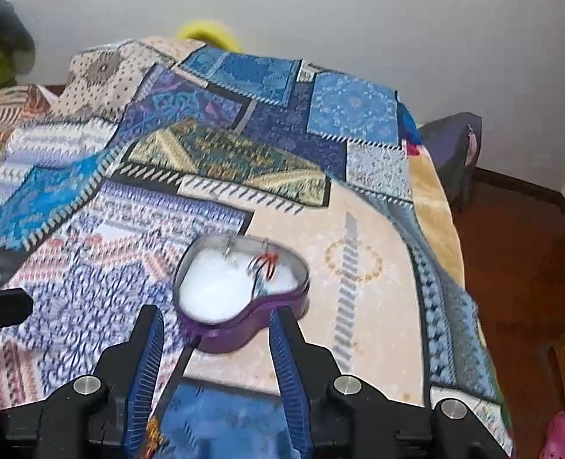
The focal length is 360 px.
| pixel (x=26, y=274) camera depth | 25 centimetres |
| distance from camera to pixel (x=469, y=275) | 124 centimetres |
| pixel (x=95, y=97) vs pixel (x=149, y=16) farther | pixel (x=149, y=16) |
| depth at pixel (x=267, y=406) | 20 centimetres |
